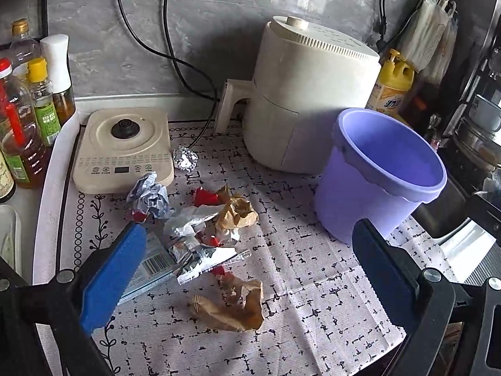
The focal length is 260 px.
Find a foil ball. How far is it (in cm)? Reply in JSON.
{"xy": [185, 160], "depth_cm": 42.3}
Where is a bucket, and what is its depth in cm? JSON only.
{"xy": [379, 175], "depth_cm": 27.8}
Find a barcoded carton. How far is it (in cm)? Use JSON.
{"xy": [158, 263], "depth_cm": 28.5}
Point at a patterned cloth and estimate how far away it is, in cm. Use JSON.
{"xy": [290, 344], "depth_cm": 24.9}
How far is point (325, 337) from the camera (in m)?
0.259
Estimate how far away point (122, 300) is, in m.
0.245
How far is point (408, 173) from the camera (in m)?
0.399
